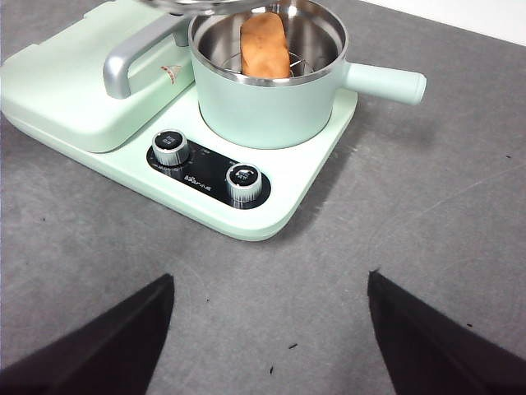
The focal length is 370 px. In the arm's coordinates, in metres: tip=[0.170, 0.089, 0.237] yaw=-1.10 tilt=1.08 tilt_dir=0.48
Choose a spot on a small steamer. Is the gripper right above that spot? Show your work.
Small steamer: at (271, 99)
Spot straight below the gripper: below the image
Error right in the image ≈ -0.001 m
Error up in the image ≈ 0.227 m
Image right, in the arm's axes = (cos(yaw), sin(yaw)) = (cos(-1.10), sin(-1.10)) = (0.454, -0.891)
Image up, in the arm's axes = (-sin(yaw), cos(yaw)) = (0.891, 0.454)
Move = error right × image right + error up × image up = -0.001 × (0.454, -0.891) + 0.227 × (0.891, 0.454) = (0.202, 0.104) m
New position = tip + move = (0.170, 0.089) + (0.202, 0.104) = (0.372, 0.193) m
Distance to move = √(0.202² + 0.104²) = 0.227 m
Lined up (within 0.02 m)? 0.227 ≥ 0.02, so no
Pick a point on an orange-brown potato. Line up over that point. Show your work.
Orange-brown potato: at (263, 45)
Spot straight below the gripper: below the image
Error right in the image ≈ -0.009 m
Error up in the image ≈ 0.285 m
Image right, in the arm's axes = (cos(yaw), sin(yaw)) = (cos(-1.10), sin(-1.10)) = (0.454, -0.891)
Image up, in the arm's axes = (-sin(yaw), cos(yaw)) = (0.891, 0.454)
Move = error right × image right + error up × image up = -0.009 × (0.454, -0.891) + 0.285 × (0.891, 0.454) = (0.250, 0.137) m
New position = tip + move = (0.170, 0.089) + (0.250, 0.137) = (0.420, 0.226) m
Distance to move = √(0.250² + 0.137²) = 0.285 m
Already lined up (within 0.02 m)? 0.285 ≥ 0.02, so no
